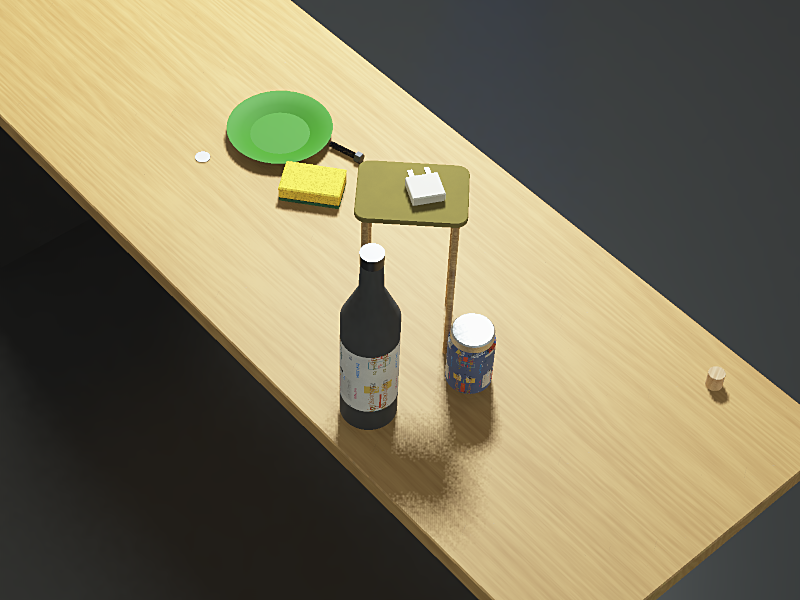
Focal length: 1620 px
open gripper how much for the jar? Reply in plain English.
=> Best guess: 0.06 meters.
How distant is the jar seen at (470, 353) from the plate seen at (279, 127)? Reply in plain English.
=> Just about 0.58 meters.
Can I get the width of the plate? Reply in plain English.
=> Maybe 0.16 meters.
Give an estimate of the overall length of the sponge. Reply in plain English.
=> Approximately 0.10 meters.
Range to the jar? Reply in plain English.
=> 2.09 meters from the camera.
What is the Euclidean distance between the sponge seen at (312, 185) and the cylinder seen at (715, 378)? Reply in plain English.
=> They're about 0.64 meters apart.
